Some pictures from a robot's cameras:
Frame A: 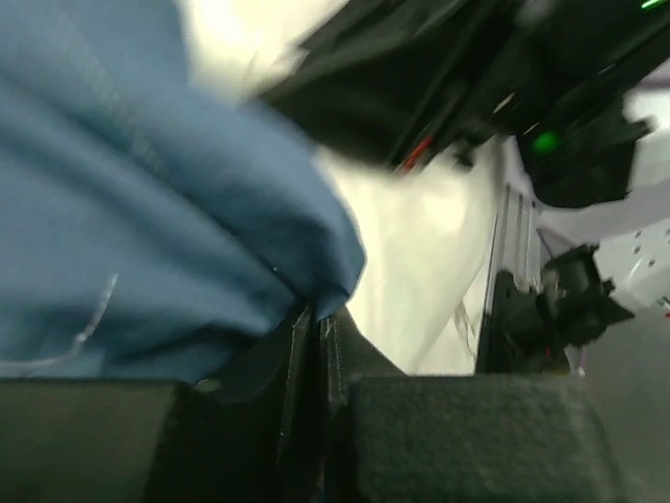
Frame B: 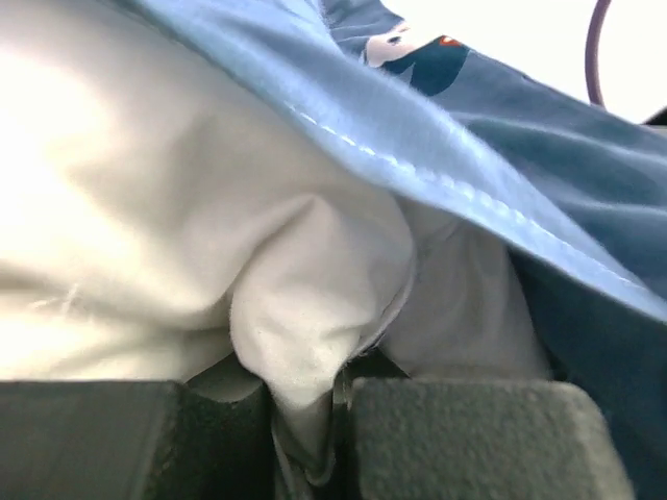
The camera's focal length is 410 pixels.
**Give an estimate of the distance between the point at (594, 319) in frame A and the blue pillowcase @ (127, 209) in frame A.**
~43.6 centimetres

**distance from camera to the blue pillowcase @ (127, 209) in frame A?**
~11.8 centimetres

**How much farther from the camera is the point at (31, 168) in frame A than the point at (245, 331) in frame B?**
3.0 centimetres

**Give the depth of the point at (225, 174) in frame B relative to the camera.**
~9.0 centimetres

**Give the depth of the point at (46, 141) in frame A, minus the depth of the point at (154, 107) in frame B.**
2.4 centimetres

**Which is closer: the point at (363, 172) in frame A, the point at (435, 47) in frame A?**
the point at (435, 47) in frame A

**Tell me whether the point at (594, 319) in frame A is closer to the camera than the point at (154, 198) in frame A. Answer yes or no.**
no

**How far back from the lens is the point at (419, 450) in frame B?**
~3.0 centimetres

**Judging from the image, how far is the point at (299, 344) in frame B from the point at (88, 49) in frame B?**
~7.8 centimetres

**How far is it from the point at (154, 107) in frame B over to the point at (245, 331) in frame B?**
~5.2 centimetres

